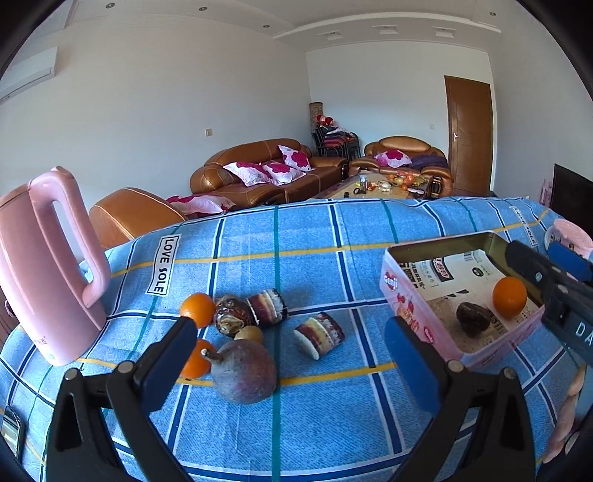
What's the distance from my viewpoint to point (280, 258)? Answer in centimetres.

28.1 centimeters

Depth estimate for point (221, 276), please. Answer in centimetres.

27.0 centimeters

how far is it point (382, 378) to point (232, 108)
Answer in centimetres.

316.6 centimeters

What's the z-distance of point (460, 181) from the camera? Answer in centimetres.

315.6 centimeters

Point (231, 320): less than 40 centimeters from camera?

Yep

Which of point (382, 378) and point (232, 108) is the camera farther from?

Point (232, 108)

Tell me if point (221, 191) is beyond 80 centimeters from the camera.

Yep

